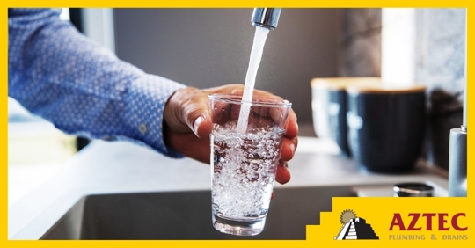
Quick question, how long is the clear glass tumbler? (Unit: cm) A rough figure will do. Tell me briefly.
Approximately 14 cm.
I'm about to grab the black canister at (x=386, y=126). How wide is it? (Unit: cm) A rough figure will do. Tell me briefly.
roughly 13 cm
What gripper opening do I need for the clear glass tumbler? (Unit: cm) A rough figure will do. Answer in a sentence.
I'd estimate 7 cm.
